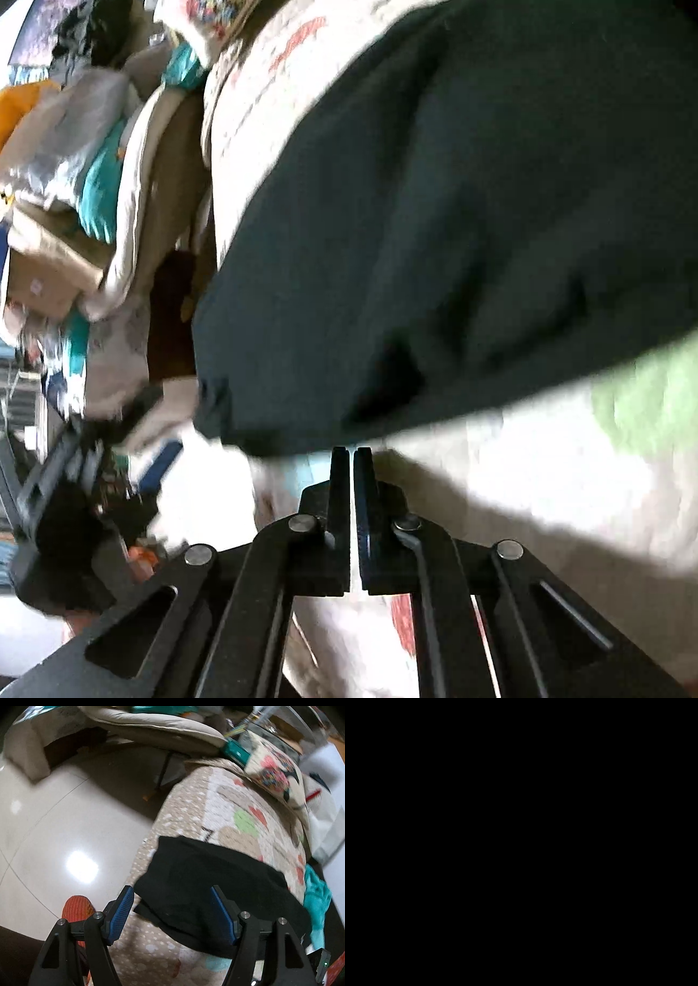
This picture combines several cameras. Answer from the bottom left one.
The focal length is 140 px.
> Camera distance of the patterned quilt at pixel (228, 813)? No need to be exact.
Roughly 11 inches
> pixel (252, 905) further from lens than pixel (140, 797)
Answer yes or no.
No
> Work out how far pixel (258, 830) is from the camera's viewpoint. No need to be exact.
Roughly 12 inches
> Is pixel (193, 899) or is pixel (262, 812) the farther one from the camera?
Pixel (262, 812)
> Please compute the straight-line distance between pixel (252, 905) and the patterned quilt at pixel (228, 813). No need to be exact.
Roughly 8 inches
